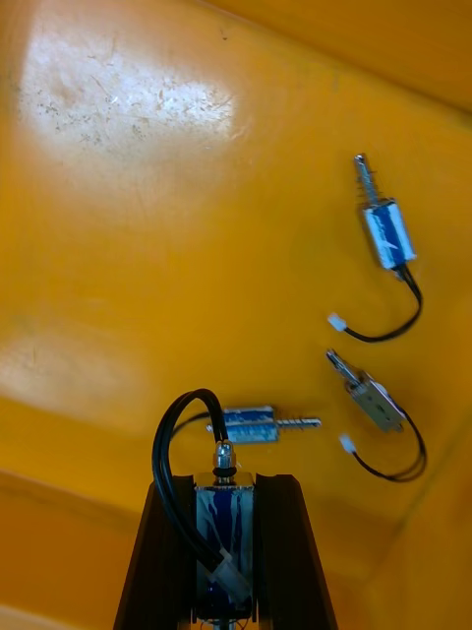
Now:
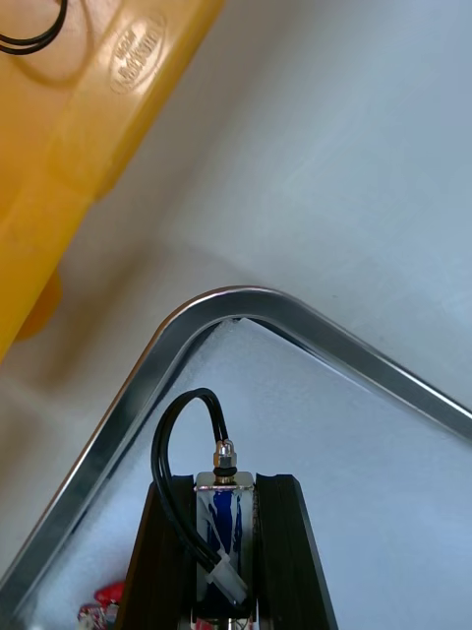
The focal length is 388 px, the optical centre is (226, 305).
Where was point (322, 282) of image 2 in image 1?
out of view
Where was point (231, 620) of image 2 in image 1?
moved
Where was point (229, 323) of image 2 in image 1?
out of view
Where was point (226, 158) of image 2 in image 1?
out of view
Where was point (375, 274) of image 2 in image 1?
out of view
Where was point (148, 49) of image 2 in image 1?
out of view
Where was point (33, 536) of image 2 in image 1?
out of view
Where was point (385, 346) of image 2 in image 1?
out of view
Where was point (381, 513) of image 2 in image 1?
out of view
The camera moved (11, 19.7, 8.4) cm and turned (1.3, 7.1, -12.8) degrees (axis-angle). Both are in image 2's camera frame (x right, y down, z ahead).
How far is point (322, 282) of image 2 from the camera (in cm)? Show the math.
Same point in image 1: out of view, so can't triangulate
Depth by eye ≈ 17.1 cm
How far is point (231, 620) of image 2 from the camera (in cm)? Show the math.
Same point in image 1: it moved, so can't triangulate
Depth by eye ≈ 8.2 cm
